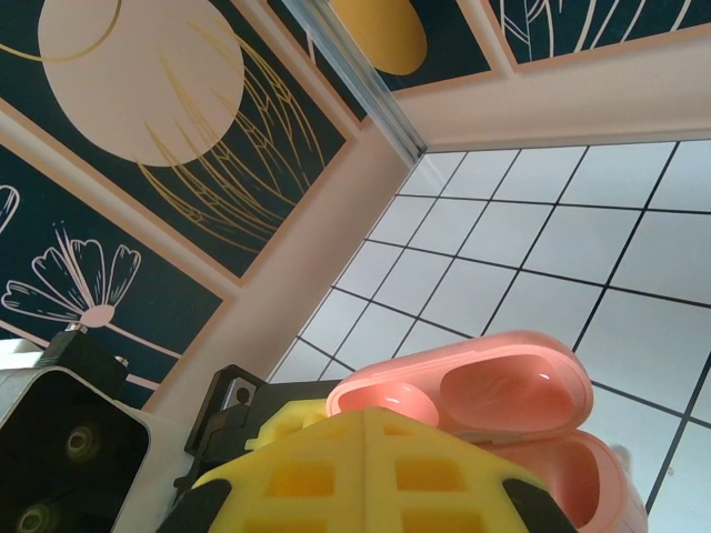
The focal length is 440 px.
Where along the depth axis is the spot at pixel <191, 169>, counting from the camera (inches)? around 25.3 in
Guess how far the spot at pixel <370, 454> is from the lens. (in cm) around 7.0 cm
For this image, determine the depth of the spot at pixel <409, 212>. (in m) around 0.724 m
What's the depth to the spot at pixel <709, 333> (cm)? around 36.0 cm
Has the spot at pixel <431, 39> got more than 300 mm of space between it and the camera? yep
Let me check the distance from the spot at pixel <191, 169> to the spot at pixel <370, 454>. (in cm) around 64.7 cm
